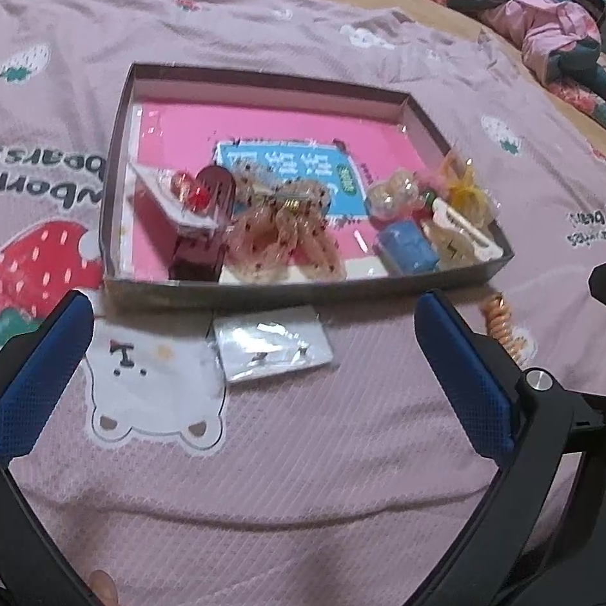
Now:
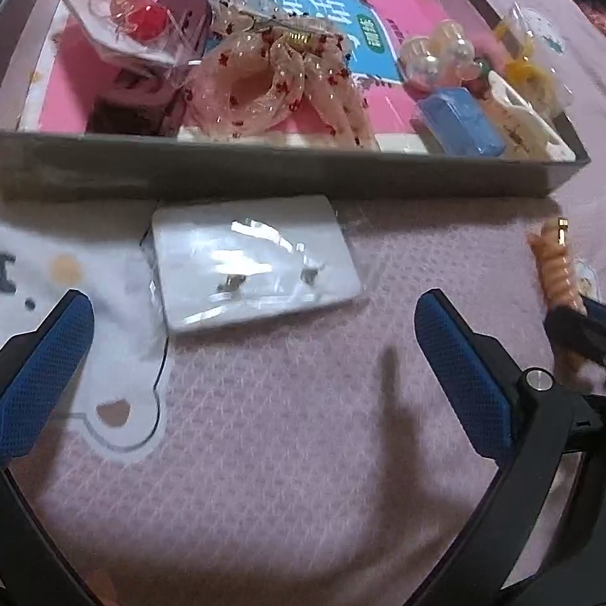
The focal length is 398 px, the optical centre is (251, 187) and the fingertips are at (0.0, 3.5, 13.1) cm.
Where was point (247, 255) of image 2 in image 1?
[267, 341]
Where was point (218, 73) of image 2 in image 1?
[245, 235]
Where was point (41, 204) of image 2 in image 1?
[145, 314]
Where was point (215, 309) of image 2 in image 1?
[250, 370]
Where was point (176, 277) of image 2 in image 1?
[229, 354]
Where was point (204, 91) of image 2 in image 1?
[236, 245]
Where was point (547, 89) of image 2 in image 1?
[481, 204]
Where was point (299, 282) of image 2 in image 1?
[296, 354]
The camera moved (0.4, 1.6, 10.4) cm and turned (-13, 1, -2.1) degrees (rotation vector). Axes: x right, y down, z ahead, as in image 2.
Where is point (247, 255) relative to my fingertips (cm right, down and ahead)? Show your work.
Match in image 1: (267, 341)
Lens distortion: too large to triangulate
Estimated depth ≈ 12.4 cm
Right of the camera = (x - centre x) · depth / focal length = (247 - 251) · 12.4 / 398 = -0.1 cm
Down from the camera = (y - centre y) · depth / focal length = (255 - 187) · 12.4 / 398 = 2.1 cm
Offset = (right, down, depth) - fingertips = (-0.1, 2.1, 12.4) - (0.0, 3.5, 13.1) = (-0.1, -1.4, -0.7) cm
Is that point where the fingertips would close? maybe
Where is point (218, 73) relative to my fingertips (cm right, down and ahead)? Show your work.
Match in image 1: (245, 235)
Lens distortion: small
Without the rotation = (245, 235) rotated by (13, -1, 2.1) degrees = (238, 144)
Parallax in y = 144 - 73 = 71 px
Pixels from centre = 144 - 187 = -43 px
Depth = (focal length · move down - pixels from centre · move ahead) / parallax = (398 · 1.6 - (-43) · 10.4) / 71 = (636.8 - (-447.2)) / 71 = 1084 / 71 = 15.3 cm
Right of the camera ≈ -1.3 cm
Down from the camera ≈ -4.5 cm
Offset = (right, down, depth) - fingertips = (-1.3, -4.5, 15.3) - (0.0, 3.5, 13.1) = (-1.3, -8.0, 2.2) cm
Is that point where the fingertips would close? no
